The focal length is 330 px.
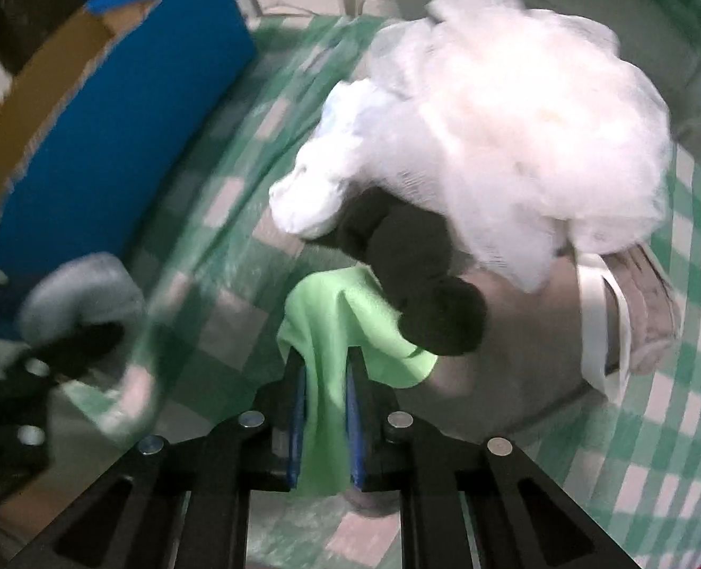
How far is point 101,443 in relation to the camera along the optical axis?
0.161 m

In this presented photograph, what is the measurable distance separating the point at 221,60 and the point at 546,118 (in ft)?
0.792

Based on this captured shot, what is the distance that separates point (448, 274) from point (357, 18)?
0.797ft

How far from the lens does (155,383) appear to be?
165 mm

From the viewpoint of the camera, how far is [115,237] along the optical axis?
18.5 centimetres

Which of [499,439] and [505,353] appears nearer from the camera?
[499,439]

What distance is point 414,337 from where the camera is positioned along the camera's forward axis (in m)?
0.123

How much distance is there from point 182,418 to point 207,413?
0.017 metres

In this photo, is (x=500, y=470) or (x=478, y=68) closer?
(x=500, y=470)

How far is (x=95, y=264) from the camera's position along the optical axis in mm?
112

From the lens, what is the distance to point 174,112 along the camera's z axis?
188 millimetres

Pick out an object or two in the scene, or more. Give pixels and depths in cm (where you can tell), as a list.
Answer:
- black cloth [417,271]: 12.6 cm
- bright green cloth [332,324]

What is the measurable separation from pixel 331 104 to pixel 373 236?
0.231 feet

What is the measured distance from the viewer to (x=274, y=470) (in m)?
0.066

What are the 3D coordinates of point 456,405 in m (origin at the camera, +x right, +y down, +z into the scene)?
(0.045, 0.050, 0.126)

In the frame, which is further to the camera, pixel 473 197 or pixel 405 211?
pixel 405 211

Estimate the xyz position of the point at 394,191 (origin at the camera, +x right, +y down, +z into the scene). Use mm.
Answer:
(18, -37, 128)

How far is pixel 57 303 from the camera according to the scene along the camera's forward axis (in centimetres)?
9.1
